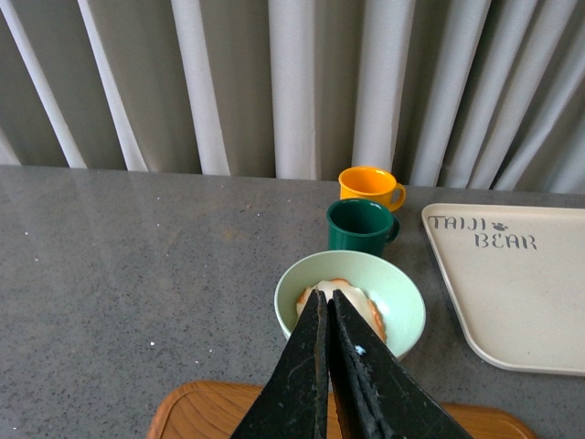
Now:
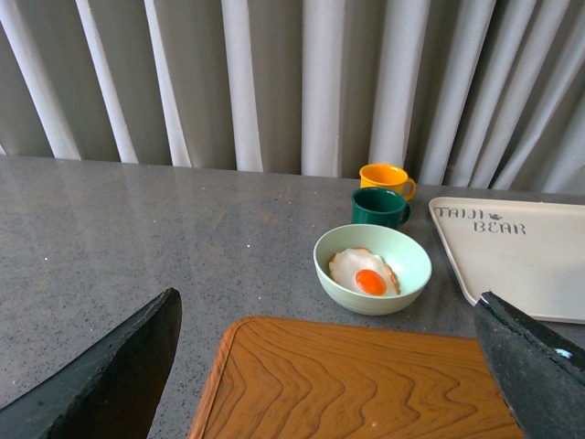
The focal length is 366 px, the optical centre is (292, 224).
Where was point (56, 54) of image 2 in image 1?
out of view
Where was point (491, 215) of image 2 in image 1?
[495, 224]
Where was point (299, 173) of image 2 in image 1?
[272, 175]
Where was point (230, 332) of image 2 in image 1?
[164, 410]
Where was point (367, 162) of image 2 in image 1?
[351, 161]
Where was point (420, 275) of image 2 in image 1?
[411, 322]
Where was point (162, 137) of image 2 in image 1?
[113, 137]
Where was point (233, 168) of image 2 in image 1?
[197, 171]
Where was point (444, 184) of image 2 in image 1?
[439, 185]
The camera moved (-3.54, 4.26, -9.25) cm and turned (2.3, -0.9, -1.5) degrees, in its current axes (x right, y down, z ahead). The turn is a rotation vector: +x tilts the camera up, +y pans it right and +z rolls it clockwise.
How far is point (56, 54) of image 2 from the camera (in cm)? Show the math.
Same point in image 1: out of view, so can't triangulate
Depth by eye ≈ 65.2 cm
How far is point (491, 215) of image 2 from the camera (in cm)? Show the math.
Same point in image 1: (495, 224)
Lens distortion: small
With the camera's turn undone = (495, 224) rotated by (-2.3, 0.9, 1.5) degrees = (503, 244)
Shift in y = 244 − 215 = 29 px
Pixels from centre = 244 − 224 = 20 px
Depth = (focal length × move down − pixels from centre × move ahead) / shift = (366 × 4.26 − 20 × (-9.25)) / 29 = (1559.16 − (-185)) / 29 = 1744.16 / 29 = 60.1 cm
